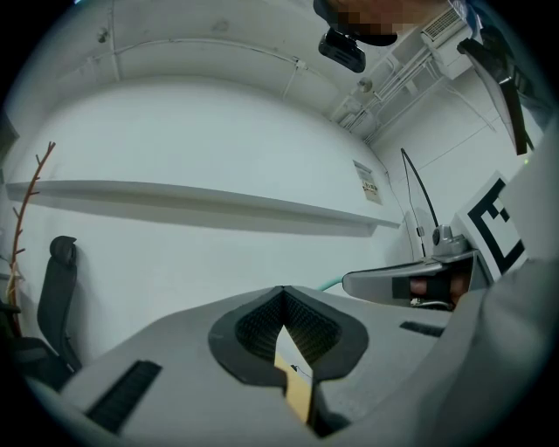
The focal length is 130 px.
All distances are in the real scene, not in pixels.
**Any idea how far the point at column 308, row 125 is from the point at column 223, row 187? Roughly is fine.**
~126 centimeters

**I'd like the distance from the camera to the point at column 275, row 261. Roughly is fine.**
~80 centimeters

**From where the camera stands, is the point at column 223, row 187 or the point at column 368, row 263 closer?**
the point at column 223, row 187

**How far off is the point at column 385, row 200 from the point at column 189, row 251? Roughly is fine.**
~211 centimeters

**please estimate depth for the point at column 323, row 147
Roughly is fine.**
~120 centimeters

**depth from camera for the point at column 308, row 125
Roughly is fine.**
~126 centimeters

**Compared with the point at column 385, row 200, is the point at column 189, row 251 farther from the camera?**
no

